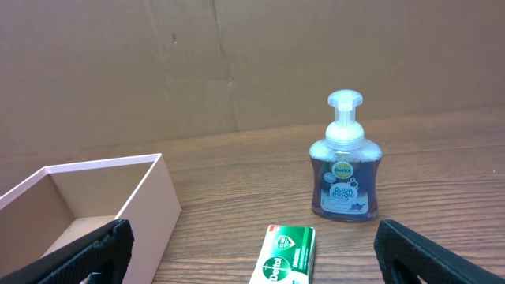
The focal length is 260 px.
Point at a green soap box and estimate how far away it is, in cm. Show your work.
Location: (287, 254)
Opposite edges: (260, 254), (313, 256)
Apparent size = √((313 − 260)² + (256 − 254)²) = 53 px
Real size ≈ 5.5 cm
Distance = focal length × real size / apparent size = 260 × 5.5 / 53 = 27.0 cm
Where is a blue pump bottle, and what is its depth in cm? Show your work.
Location: (346, 170)
Opposite edges: (311, 155), (381, 155)
Apparent size = 381 − 311 = 70 px
Real size ≈ 7.6 cm
Distance = focal length × real size / apparent size = 260 × 7.6 / 70 = 28.2 cm
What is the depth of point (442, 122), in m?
0.53
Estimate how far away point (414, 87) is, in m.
0.55
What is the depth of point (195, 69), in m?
0.58
